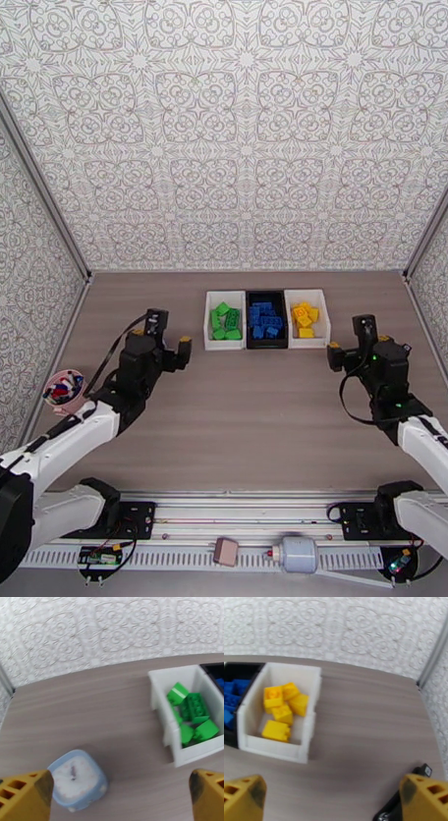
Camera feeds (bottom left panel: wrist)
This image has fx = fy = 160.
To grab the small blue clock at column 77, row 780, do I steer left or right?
Left
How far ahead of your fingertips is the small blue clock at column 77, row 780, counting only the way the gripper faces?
8.2 cm
